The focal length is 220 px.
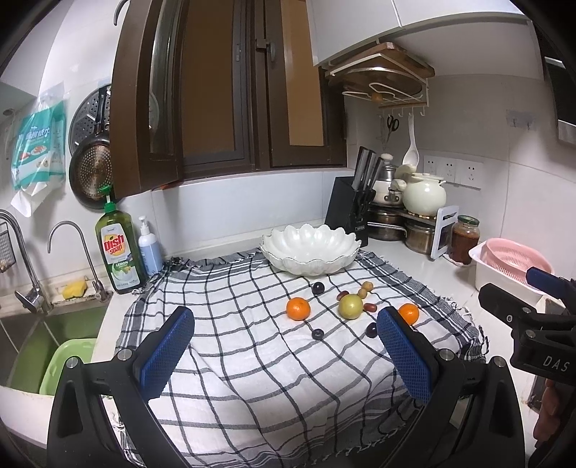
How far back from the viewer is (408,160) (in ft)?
2.16

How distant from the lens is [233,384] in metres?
0.27

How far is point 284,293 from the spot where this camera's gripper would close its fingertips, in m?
0.38

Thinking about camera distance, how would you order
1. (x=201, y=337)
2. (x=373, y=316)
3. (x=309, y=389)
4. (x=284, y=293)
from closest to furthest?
(x=309, y=389) < (x=201, y=337) < (x=373, y=316) < (x=284, y=293)

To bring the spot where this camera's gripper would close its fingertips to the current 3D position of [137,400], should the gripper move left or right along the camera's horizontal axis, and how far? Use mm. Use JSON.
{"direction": "left", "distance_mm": 45}

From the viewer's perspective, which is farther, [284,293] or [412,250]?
[412,250]

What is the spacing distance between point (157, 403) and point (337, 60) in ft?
3.18

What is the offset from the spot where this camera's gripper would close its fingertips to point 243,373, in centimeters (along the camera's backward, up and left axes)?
(-16.1, -16.1, 6.3)

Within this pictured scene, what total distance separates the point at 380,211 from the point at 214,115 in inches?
27.48

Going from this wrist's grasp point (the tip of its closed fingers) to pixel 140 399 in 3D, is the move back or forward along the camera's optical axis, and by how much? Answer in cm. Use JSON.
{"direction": "back", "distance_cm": 8.6}

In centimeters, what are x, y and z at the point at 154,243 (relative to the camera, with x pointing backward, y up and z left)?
(-54.5, 0.3, 36.6)

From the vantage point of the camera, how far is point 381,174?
715 millimetres

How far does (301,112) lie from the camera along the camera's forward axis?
0.75 meters

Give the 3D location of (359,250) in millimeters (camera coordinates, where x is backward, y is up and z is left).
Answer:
(-675, -17, -236)

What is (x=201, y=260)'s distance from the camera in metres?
0.64

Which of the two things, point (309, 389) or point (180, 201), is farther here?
point (180, 201)

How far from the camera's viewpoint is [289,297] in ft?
1.58

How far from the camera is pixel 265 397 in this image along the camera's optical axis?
0.25 metres

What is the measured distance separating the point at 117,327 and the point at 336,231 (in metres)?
0.68

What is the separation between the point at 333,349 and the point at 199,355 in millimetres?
225

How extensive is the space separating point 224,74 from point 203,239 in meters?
0.63

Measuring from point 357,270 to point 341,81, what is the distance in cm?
59.8

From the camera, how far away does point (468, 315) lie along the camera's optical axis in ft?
1.11

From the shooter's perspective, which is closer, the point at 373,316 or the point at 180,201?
the point at 373,316

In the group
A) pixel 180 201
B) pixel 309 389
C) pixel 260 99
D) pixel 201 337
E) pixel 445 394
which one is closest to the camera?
pixel 445 394

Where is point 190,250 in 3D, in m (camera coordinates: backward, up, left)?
(-0.652, -0.018, 0.298)

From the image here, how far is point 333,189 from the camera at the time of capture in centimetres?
71.0
